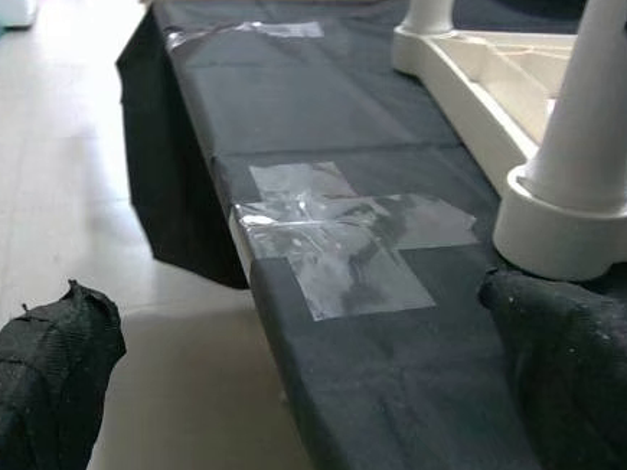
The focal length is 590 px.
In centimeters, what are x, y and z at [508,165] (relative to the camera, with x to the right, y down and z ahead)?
(11.3, -4.1, 35.3)

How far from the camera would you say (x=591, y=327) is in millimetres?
80

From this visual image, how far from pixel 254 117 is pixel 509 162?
0.188 m

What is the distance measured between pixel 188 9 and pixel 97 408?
0.755 m

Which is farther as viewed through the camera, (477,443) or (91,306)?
(477,443)

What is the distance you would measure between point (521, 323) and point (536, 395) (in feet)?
0.041

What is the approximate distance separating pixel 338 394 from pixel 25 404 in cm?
15.2

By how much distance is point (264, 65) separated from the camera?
0.549 m

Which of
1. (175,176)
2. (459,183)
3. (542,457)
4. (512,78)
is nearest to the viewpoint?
(542,457)

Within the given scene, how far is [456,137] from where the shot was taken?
43.4 cm

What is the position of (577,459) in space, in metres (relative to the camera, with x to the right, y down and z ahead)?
(0.034, 0.030, 0.079)

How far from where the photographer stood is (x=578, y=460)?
78 millimetres

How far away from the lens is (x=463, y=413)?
20.2 cm

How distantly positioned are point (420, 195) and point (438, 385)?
15.8cm

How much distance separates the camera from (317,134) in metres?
0.417

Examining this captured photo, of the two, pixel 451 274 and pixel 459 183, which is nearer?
pixel 451 274

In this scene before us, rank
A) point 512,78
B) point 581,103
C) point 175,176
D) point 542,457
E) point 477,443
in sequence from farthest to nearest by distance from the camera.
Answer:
point 175,176, point 512,78, point 581,103, point 477,443, point 542,457

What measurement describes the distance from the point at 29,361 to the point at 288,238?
0.229 meters

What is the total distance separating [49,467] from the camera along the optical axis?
0.070m

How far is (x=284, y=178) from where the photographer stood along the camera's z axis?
0.357 m

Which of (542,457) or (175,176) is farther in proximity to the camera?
(175,176)

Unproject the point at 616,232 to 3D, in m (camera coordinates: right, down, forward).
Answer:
(0.137, -0.001, 0.277)

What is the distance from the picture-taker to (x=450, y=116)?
459 millimetres
